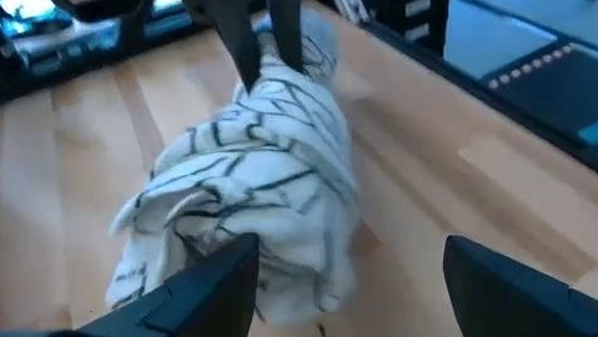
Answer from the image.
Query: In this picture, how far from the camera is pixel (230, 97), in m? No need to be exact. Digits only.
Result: 0.38
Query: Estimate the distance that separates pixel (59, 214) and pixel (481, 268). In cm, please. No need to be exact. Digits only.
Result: 31
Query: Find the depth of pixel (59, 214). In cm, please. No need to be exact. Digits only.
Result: 30
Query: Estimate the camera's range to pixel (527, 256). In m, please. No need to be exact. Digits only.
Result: 0.22
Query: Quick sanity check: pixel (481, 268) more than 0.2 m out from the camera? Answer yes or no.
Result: No
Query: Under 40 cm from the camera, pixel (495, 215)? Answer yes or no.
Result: Yes
